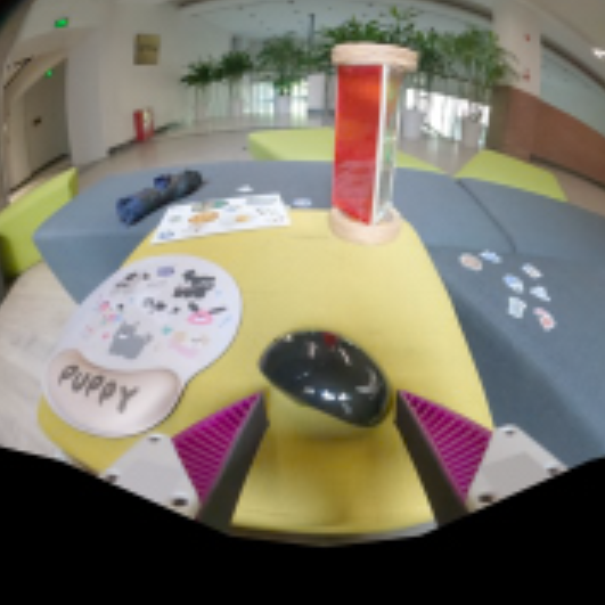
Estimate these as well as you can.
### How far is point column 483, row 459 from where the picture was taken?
Roughly 0.08 m

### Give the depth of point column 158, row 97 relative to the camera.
Roughly 4.21 m

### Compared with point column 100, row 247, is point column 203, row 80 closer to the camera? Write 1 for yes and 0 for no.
0

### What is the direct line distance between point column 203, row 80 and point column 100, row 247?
Roughly 6.24 m

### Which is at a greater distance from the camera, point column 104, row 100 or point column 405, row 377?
Point column 104, row 100

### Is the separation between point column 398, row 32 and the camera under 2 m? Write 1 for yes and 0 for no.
0

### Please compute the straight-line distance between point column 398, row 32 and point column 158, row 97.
Roughly 4.43 m

